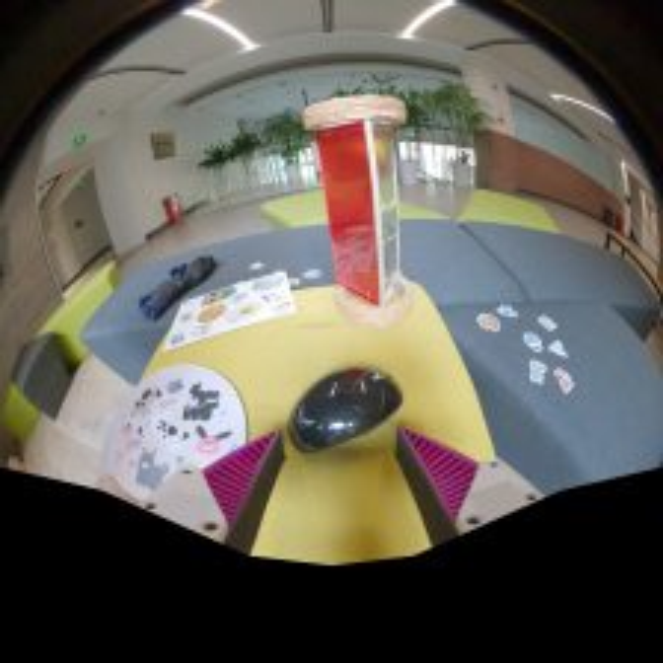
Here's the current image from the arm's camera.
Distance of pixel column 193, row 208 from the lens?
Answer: approximately 499.3 cm
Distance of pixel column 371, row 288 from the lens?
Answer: approximately 28.8 cm
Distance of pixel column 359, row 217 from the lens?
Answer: approximately 24.2 cm
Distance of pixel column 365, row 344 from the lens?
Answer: approximately 29.0 cm
